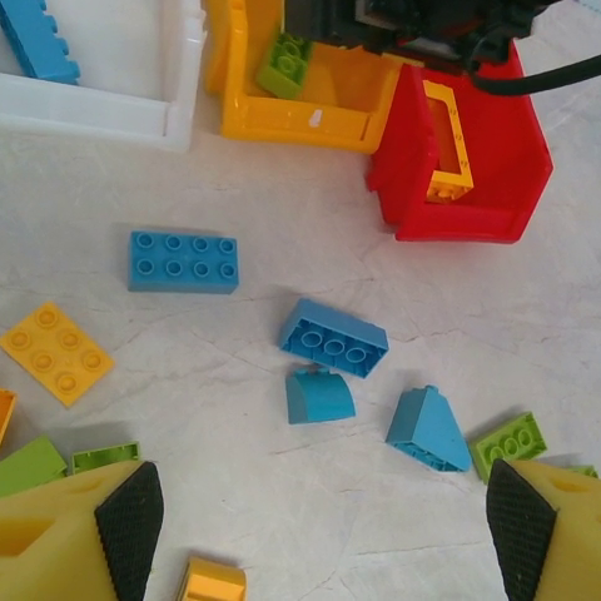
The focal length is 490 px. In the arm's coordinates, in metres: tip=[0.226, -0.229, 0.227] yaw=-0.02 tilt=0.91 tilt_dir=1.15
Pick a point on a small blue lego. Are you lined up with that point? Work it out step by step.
Small blue lego: pixel (318, 395)
Where the gripper would land if it went straight down: (152, 487)
Gap right in the picture ≈ 0.086 m
Gap up in the picture ≈ 0.052 m
Picture right, in the arm's axes = (cos(yaw), sin(yaw)) = (cos(-0.02), sin(-0.02)) = (1.000, -0.020)
Picture up, in the arm's axes = (-sin(yaw), cos(yaw)) = (0.020, 1.000)
Move = gap right × picture right + gap up × picture up = 0.086 × (1.000, -0.020) + 0.052 × (0.020, 1.000) = (0.087, 0.050) m
New position = tip + move = (0.226, -0.229) + (0.087, 0.050) = (0.313, -0.179) m
Length of the move = √(0.087² + 0.050²) = 0.100 m
Lined up (within 0.02 m)? 0.100 ≥ 0.02, so no
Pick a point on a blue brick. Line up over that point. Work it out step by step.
Blue brick: pixel (321, 334)
Where the gripper would land if it went straight down: (152, 487)
Gap right in the picture ≈ 0.087 m
Gap up in the picture ≈ 0.090 m
Picture right, in the arm's axes = (cos(yaw), sin(yaw)) = (cos(-0.02), sin(-0.02)) = (1.000, -0.020)
Picture up, in the arm's axes = (-sin(yaw), cos(yaw)) = (0.020, 1.000)
Move = gap right × picture right + gap up × picture up = 0.087 × (1.000, -0.020) + 0.090 × (0.020, 1.000) = (0.089, 0.088) m
New position = tip + move = (0.226, -0.229) + (0.089, 0.088) = (0.315, -0.141) m
Length of the move = √(0.089² + 0.088²) = 0.125 m
Lined up already (within 0.02 m)? 0.125 ≥ 0.02, so no
